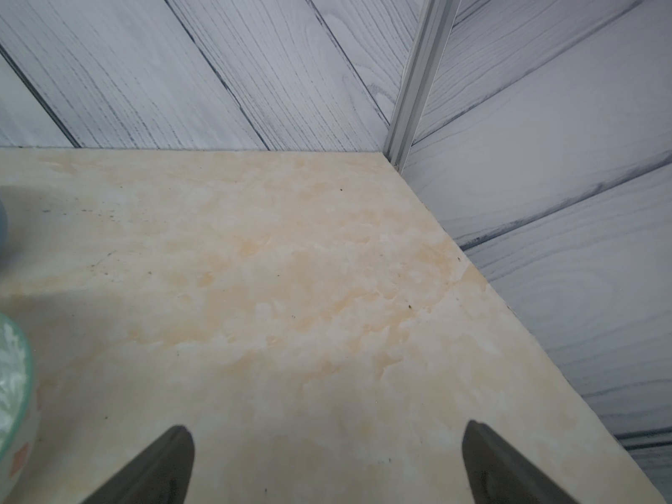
range to the spot at (292, 98) ... 39.5 cm.
the spot at (315, 435) camera distance ... 15.9 cm.
the spot at (317, 241) depth from viewpoint ... 27.5 cm.
the spot at (414, 478) distance to camera ... 15.4 cm.
the spot at (551, 373) distance from viewpoint ... 22.1 cm.
